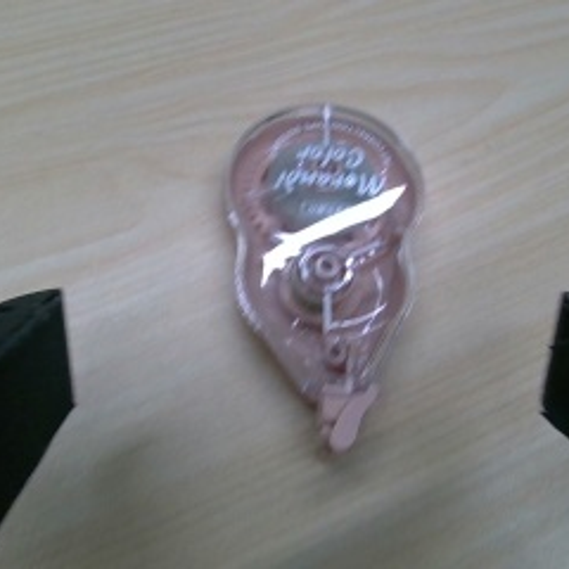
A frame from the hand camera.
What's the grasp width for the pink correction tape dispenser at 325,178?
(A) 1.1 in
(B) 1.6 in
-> B
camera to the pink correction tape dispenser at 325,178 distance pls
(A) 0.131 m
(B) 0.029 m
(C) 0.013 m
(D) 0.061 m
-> A
